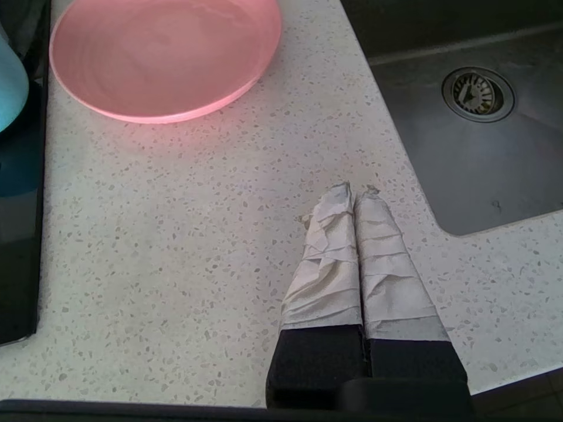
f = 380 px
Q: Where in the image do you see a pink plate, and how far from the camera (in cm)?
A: (164, 55), 37 cm
